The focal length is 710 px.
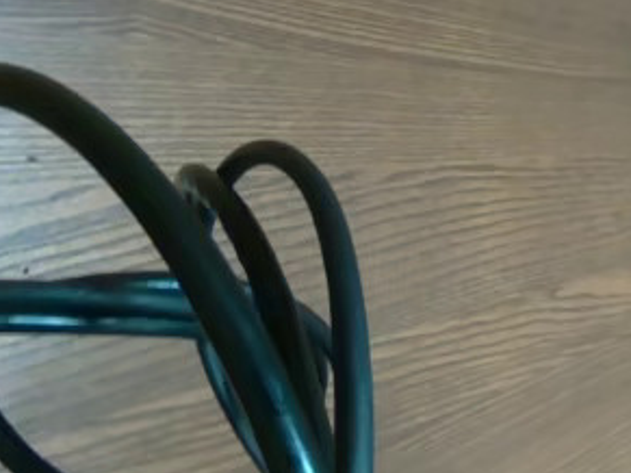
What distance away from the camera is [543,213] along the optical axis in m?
0.65

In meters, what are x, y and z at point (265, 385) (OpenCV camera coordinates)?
(-0.005, 0.015, 0.071)

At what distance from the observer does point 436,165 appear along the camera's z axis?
0.56 m

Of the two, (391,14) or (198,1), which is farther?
(391,14)

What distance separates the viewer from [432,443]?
527 millimetres

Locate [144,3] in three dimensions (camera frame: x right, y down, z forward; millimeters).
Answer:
(-94, -128, 405)

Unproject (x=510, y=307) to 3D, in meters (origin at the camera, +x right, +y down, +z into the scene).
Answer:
(0.171, 0.062, 0.605)

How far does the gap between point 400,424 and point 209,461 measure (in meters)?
0.16

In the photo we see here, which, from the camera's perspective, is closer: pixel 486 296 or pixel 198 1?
pixel 198 1

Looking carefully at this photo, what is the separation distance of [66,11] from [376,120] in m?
0.22

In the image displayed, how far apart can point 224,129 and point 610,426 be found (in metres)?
0.52

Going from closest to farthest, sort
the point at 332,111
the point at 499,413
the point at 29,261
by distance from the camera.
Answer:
the point at 29,261
the point at 332,111
the point at 499,413

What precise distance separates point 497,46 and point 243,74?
0.915 ft

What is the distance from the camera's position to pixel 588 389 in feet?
2.23

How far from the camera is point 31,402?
34.5 centimetres

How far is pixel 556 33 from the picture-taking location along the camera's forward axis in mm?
691

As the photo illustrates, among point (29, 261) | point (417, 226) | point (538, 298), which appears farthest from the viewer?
point (538, 298)

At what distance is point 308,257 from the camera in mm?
463

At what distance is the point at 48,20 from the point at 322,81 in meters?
0.18

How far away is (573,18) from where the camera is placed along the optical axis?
0.71 meters

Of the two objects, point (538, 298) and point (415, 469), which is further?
point (538, 298)

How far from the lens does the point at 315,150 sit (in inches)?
18.77

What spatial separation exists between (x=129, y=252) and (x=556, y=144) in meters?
0.45
